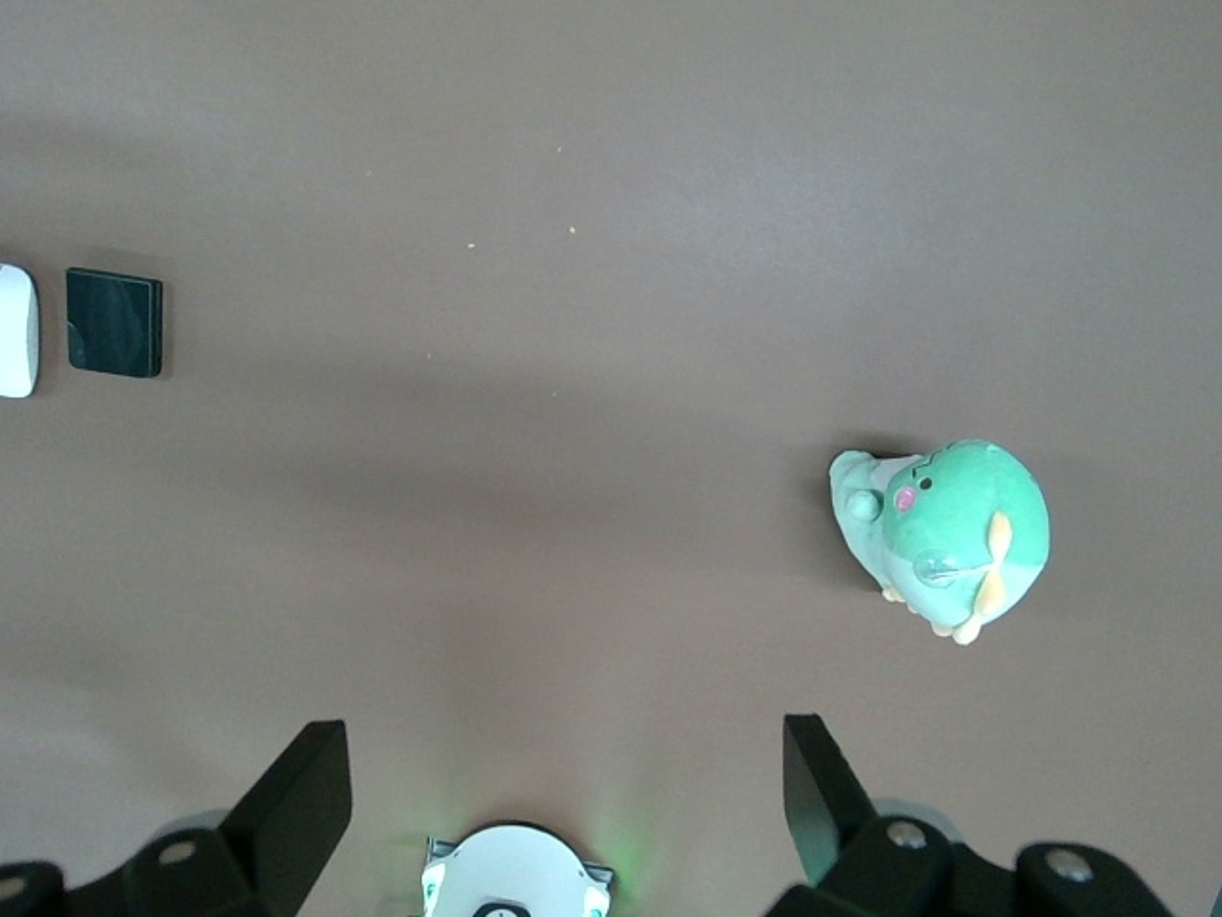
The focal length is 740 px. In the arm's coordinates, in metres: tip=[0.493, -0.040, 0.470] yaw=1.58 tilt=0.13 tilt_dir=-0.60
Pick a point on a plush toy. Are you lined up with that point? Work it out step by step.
Plush toy: at (948, 524)
Spot straight below the gripper: (637, 410)
Gap right in the image ≈ 0.200 m
Gap up in the image ≈ -0.048 m
Image right, in the arm's axes = (cos(yaw), sin(yaw)) = (cos(1.58), sin(1.58)) = (-0.009, 1.000)
Image up, in the arm's axes = (-sin(yaw), cos(yaw)) = (-1.000, -0.009)
Move = gap right × image right + gap up × image up = 0.200 × (-0.009, 1.000) + (-0.048) × (-1.000, -0.009) = (0.046, 0.200) m
Goal = tip + move = (0.493, -0.040) + (0.046, 0.200) = (0.539, 0.160) m
Length of the move = √(0.046² + 0.200²) = 0.205 m
Lined up (within 0.02 m)? 0.205 ≥ 0.02, so no
